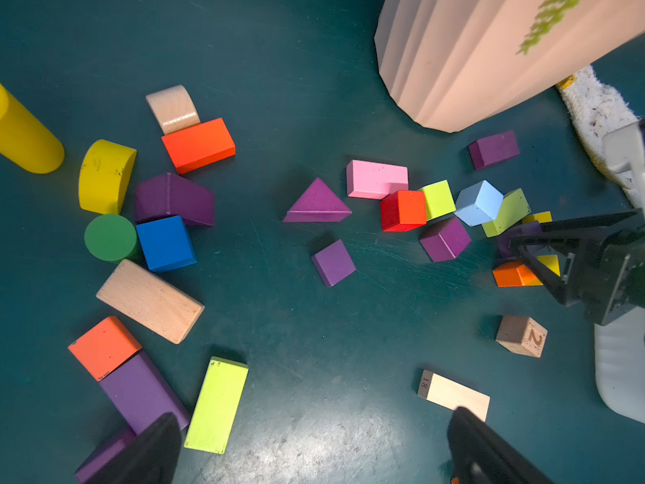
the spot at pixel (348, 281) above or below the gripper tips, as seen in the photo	Above.
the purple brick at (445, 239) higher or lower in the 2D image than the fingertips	Higher.
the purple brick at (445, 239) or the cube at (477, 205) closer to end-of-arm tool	The purple brick.
